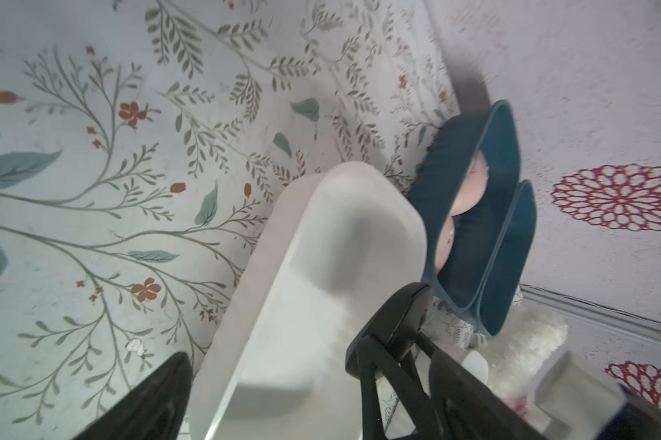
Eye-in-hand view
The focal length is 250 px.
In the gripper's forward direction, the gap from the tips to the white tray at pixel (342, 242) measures 16.5 centimeters.
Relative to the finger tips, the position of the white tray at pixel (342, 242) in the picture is higher.
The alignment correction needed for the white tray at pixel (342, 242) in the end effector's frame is 3.0 centimeters to the right and 4.9 centimeters down.
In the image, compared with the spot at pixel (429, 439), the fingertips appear higher.
